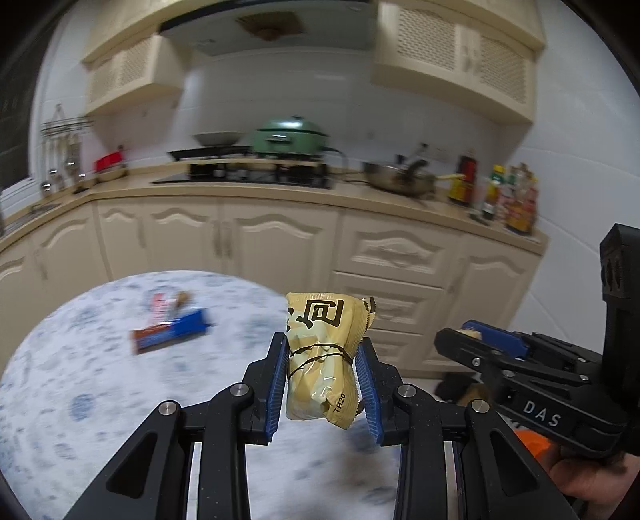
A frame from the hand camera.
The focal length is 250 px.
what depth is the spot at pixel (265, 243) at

About 811 mm

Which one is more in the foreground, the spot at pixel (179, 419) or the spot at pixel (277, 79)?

The spot at pixel (179, 419)

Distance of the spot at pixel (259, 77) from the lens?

About 1030 mm

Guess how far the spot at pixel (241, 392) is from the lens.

About 73 mm

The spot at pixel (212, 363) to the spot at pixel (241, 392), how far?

About 225 mm

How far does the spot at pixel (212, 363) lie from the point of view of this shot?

About 262 mm

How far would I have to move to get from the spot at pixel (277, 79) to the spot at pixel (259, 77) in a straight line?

About 116 mm

